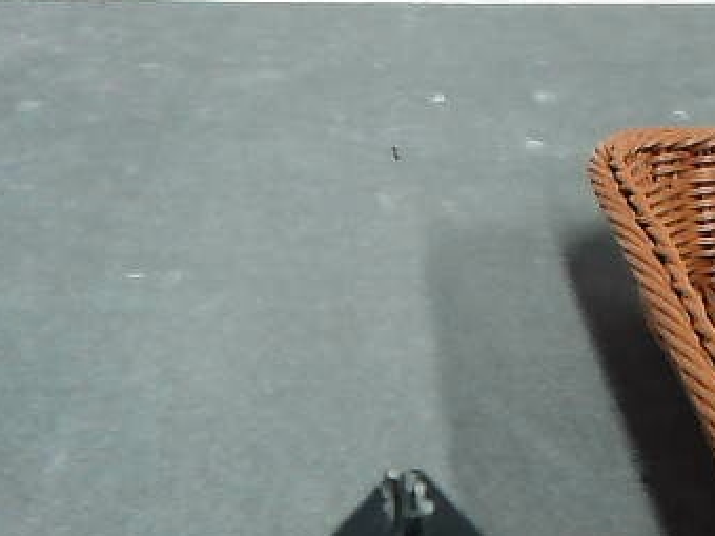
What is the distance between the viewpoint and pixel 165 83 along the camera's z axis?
0.60 m

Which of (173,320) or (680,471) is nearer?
(680,471)

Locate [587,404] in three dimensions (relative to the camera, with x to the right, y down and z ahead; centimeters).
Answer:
(8.0, 4.8, 32.8)

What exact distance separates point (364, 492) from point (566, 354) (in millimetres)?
105

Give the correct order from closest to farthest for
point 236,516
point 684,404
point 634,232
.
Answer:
point 236,516, point 634,232, point 684,404

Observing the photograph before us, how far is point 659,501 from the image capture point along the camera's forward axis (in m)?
0.29

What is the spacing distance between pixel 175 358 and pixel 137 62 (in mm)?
331

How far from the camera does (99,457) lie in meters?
0.31

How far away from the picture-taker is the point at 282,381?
1.117ft

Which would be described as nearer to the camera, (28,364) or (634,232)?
(634,232)

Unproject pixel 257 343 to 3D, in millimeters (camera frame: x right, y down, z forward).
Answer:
(-38, 29, 361)

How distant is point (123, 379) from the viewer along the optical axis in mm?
342

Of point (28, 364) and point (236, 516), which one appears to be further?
point (28, 364)

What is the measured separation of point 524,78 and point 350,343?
306mm

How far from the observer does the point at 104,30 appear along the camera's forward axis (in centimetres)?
68.3

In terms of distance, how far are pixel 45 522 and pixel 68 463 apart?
0.083ft

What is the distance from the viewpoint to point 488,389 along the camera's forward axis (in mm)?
336

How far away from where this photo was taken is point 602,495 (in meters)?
0.29

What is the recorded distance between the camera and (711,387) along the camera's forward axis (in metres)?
0.24

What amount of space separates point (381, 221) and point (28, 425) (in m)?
0.19

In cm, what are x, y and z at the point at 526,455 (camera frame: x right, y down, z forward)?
(5.5, 6.1, 30.6)

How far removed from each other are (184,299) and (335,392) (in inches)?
3.41

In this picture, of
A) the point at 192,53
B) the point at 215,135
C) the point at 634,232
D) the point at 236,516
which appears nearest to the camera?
the point at 236,516
